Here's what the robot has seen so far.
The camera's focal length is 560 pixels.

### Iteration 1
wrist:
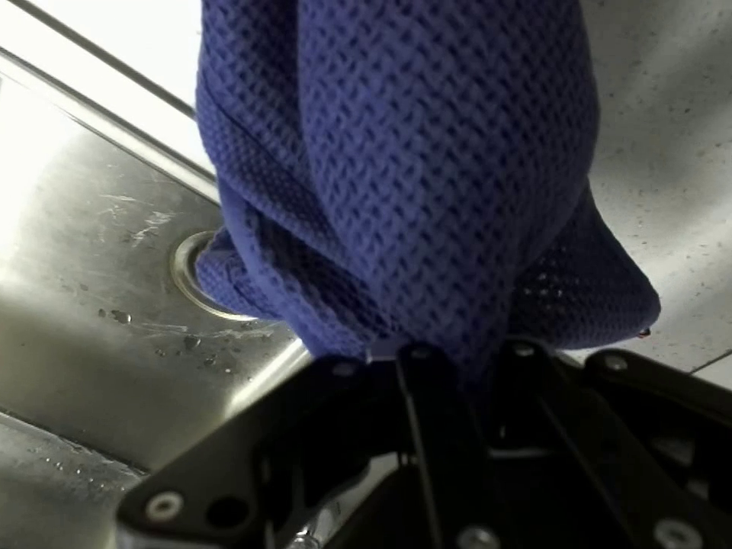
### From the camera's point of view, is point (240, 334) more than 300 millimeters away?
Yes.

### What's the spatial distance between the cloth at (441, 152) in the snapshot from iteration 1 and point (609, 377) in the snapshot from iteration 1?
59 millimeters.

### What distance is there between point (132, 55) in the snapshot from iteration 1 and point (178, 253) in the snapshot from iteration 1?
284 millimeters.


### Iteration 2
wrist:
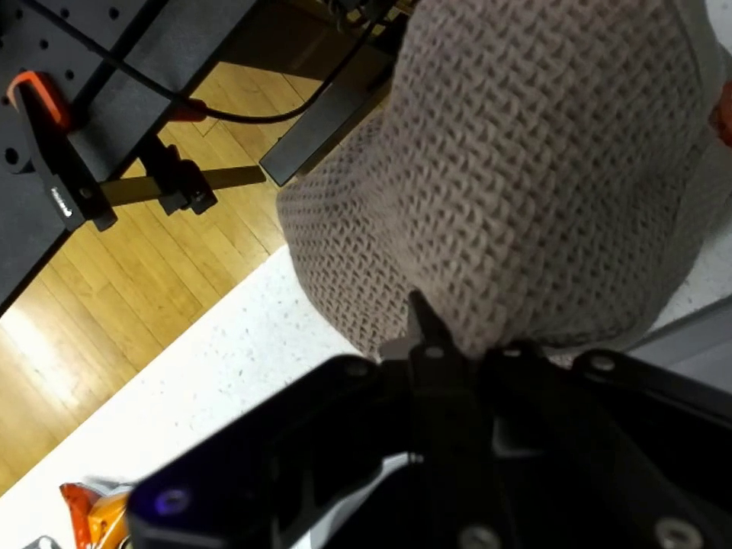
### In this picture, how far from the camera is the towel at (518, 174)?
128 millimeters.

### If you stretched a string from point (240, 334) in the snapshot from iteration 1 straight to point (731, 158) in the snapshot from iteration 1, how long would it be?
462 millimeters.

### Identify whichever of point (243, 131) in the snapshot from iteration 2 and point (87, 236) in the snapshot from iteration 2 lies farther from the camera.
Point (87, 236) in the snapshot from iteration 2.

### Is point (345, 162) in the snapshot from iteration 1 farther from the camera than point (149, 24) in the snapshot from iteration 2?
No.

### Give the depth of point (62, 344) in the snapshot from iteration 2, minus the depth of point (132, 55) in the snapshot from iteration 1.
1239 millimeters.

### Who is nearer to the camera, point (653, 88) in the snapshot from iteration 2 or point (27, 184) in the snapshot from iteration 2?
Point (653, 88) in the snapshot from iteration 2.

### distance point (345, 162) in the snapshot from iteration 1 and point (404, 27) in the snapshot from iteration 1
32 millimeters.

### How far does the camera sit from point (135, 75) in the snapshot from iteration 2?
302 millimeters.

